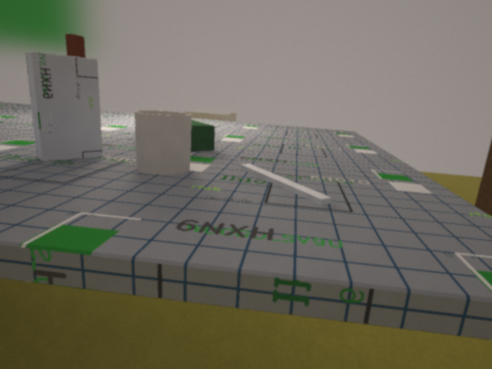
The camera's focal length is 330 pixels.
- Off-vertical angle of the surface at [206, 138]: 0 degrees
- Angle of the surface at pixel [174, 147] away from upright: 1 degree
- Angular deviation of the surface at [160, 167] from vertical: 2 degrees
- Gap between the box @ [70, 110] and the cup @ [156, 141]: 80 millimetres
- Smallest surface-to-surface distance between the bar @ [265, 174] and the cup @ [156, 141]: 75 millimetres
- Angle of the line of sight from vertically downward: 74 degrees
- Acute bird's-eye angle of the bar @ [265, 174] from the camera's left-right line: 60 degrees
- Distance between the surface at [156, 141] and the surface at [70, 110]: 149 millimetres
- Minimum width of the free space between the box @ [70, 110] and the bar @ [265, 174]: 213 millimetres
